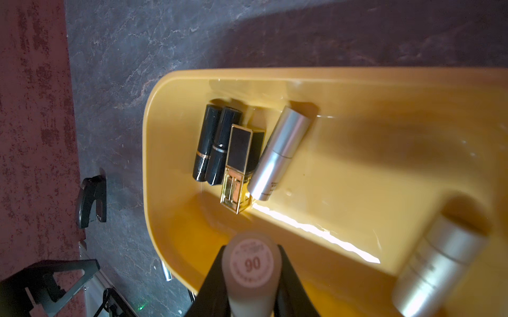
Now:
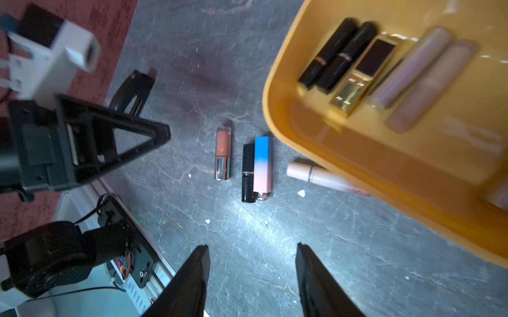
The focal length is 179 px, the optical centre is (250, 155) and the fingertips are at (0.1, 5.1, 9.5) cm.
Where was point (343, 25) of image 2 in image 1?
[207, 113]
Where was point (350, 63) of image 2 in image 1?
[224, 154]
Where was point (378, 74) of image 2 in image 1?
[251, 163]
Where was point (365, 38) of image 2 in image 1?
[228, 126]
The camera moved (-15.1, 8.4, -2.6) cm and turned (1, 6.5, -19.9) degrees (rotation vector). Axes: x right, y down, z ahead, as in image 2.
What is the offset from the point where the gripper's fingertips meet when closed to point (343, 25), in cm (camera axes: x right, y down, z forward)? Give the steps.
Match in image 1: (207, 113)
Lens distortion: small
Without the rotation = (207, 113) rotated by (-1, -6.5, 19.9) degrees = (203, 99)
Disparity in x = 203 - 343 = -140 px
Pixels from centre = 203 - 250 = -47 px
Depth = (focal length × move right - pixels from centre × move ahead) / disparity = (179 × (-15.1) - (-47) × (-2.6)) / (-140) = (-2702.9 - 122.2) / (-140) = -2825.1 / (-140) = 20.2 cm
Right of the camera ≈ 10.6 cm
Down from the camera ≈ -13.8 cm
Offset = (right, down, depth) - fingertips = (10.6, -13.8, 20.2) - (0.1, 5.1, 9.5) = (10.5, -18.9, 10.7) cm
Would closing now pinch that exact spot? no
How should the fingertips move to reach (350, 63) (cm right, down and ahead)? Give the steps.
Match in image 1: (224, 154)
Lens distortion: small
Without the rotation = (224, 154) rotated by (-1, -6.5, 19.9) degrees = (205, 145)
Disparity in x = 205 - 350 = -145 px
Pixels from centre = 205 - 250 = -45 px
Depth = (focal length × move right - pixels from centre × move ahead) / disparity = (179 × (-15.1) - (-45) × (-2.6)) / (-145) = (-2702.9 - 117) / (-145) = -2819.9 / (-145) = 19.4 cm
Right of the camera ≈ 10.9 cm
Down from the camera ≈ -9.3 cm
Offset = (right, down, depth) - fingertips = (10.9, -9.3, 19.4) - (0.1, 5.1, 9.5) = (10.8, -14.4, 9.9) cm
Would closing now pinch that exact spot? no
